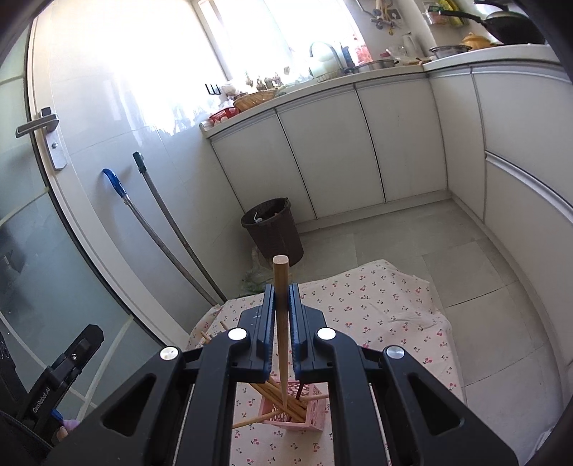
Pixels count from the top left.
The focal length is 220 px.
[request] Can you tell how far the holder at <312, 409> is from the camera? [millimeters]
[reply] 230mm
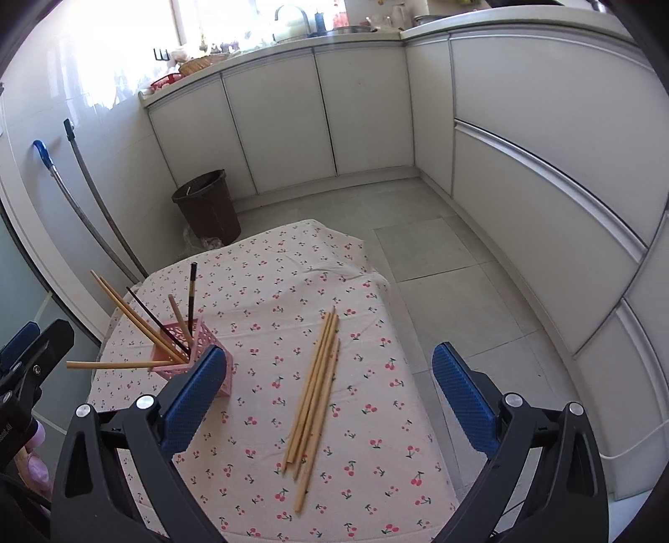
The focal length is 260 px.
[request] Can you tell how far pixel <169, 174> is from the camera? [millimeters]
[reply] 1021mm
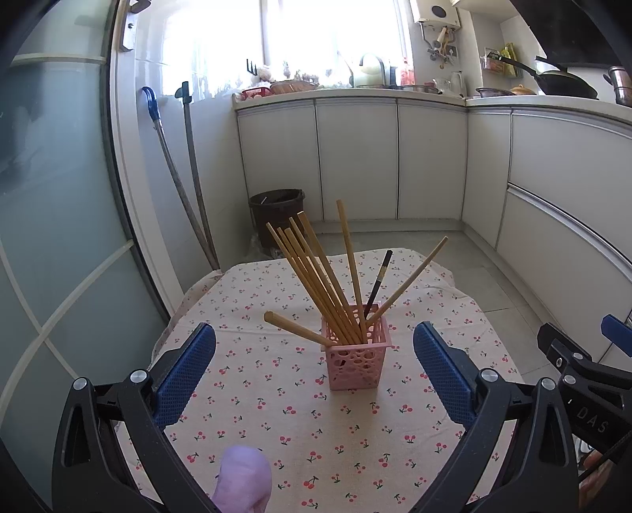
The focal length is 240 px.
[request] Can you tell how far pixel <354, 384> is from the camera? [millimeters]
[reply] 289mm
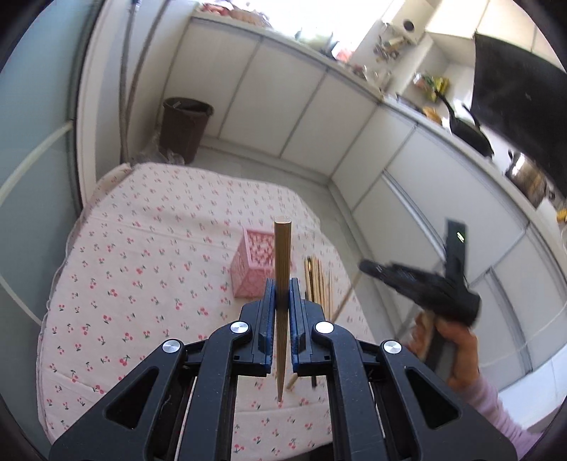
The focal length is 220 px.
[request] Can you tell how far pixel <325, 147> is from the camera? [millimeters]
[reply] 1310mm
